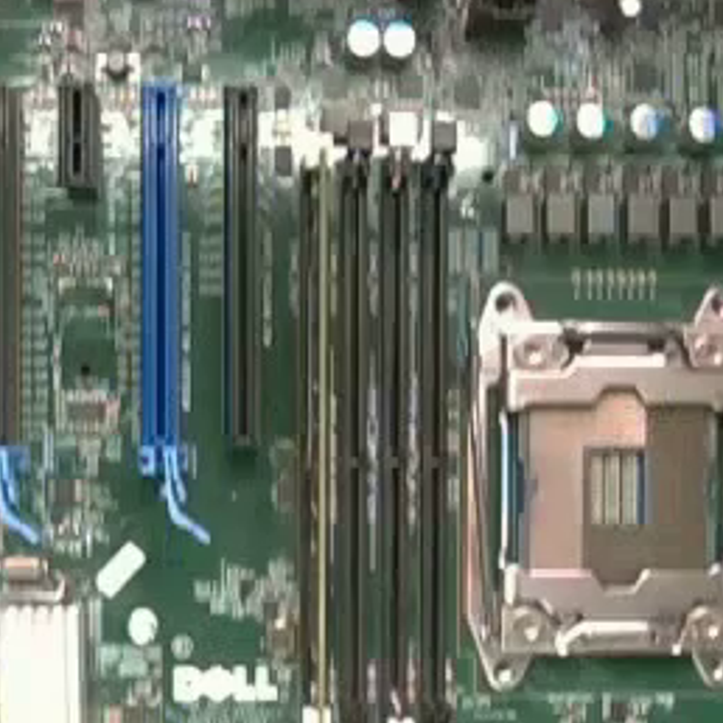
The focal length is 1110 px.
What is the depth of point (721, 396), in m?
0.283
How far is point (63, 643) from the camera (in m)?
0.280
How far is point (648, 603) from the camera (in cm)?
28.2
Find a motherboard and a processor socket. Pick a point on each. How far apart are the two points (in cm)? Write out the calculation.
Motherboard: at (354, 385), depth ≈ 28.0 cm
Processor socket: at (617, 432), depth ≈ 28.2 cm
Offset in the image plane ≈ 6.9 cm
Depth offset = 28.2 − 28.0 = 0.2 cm
Total distance = √(offset in the image plane² + depth offset²) = √(6.9² + 0.2²) = 6.9 cm
